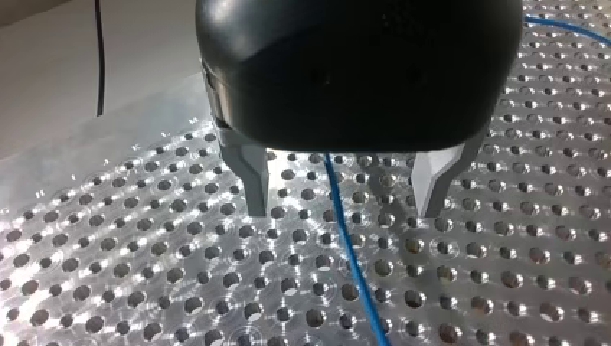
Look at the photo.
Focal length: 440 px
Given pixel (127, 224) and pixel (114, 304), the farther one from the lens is pixel (127, 224).
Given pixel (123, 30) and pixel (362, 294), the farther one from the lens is pixel (123, 30).
